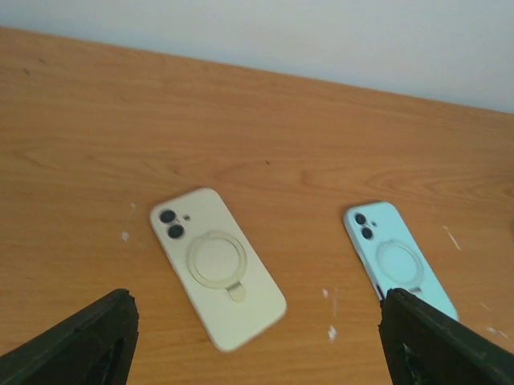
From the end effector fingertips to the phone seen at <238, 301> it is 19.9 centimetres.
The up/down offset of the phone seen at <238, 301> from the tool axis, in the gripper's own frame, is 13.5 centimetres down.
